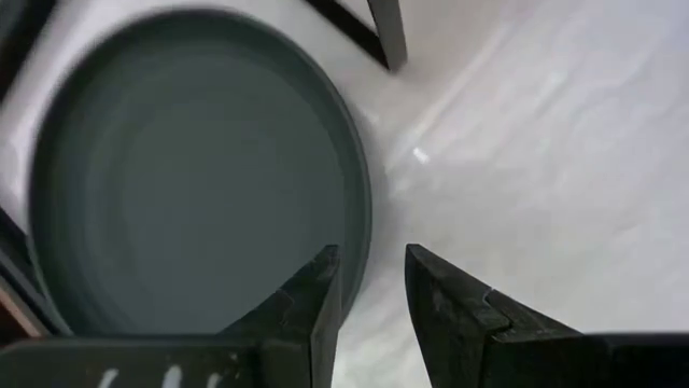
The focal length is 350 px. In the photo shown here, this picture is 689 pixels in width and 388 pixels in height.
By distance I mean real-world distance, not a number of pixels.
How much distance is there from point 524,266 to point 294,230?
0.358 feet

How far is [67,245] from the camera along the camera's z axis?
0.666 ft

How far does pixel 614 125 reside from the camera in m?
0.147

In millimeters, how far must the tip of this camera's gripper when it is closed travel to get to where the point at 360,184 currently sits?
60

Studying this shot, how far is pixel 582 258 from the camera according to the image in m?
0.148

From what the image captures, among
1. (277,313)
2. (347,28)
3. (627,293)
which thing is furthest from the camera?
(347,28)

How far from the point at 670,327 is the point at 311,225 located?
0.158 metres

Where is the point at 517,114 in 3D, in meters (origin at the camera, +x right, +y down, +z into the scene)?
(0.077, -0.037, 0.156)

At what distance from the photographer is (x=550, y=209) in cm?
15.2

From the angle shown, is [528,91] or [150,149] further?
[150,149]

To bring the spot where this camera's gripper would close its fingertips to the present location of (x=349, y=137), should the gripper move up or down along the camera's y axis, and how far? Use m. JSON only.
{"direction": "up", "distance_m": 0.047}

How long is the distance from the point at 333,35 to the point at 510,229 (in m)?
0.126

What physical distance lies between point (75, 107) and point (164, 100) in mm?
56

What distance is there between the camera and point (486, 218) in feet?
0.518

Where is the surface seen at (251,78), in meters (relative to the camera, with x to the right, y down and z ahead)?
(-0.050, -0.062, 0.180)

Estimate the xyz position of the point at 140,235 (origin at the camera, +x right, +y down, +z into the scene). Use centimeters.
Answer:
(-12.2, 2.2, 20.4)

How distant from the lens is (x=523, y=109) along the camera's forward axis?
0.156 meters

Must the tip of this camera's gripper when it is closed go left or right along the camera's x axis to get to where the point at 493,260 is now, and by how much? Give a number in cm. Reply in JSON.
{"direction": "right", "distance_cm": 5.6}

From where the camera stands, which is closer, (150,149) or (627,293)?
(627,293)

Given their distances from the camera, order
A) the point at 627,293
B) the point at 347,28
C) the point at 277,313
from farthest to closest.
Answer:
1. the point at 347,28
2. the point at 627,293
3. the point at 277,313

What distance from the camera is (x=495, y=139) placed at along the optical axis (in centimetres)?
15.8

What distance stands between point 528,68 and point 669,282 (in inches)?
4.19

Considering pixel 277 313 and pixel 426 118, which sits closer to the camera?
pixel 277 313

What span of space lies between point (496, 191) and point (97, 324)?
224 mm

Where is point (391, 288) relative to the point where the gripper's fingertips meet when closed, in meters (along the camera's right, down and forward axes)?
(0.011, 0.024, 0.056)

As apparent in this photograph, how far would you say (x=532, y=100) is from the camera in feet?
0.509

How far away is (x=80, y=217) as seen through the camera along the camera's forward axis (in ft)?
0.676
